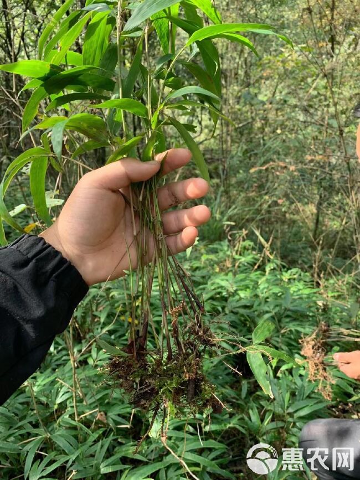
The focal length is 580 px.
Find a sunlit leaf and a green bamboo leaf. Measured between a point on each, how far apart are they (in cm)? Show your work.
Sunlit leaf: pixel (39, 188), depth ≈ 67.6 cm
Green bamboo leaf: pixel (230, 30), depth ≈ 57.1 cm
Difference across the image ≈ 26.0 cm
Depth difference = 67.6 - 57.1 = 10.5 cm
Distance = sqrt(difference across the image^2 + depth difference^2) = sqrt(26.0^2 + 10.5^2) = 28.0 cm
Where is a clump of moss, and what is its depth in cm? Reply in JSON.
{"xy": [169, 375], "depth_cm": 61.9}
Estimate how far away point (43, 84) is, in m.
0.592
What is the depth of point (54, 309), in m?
0.680
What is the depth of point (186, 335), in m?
0.657
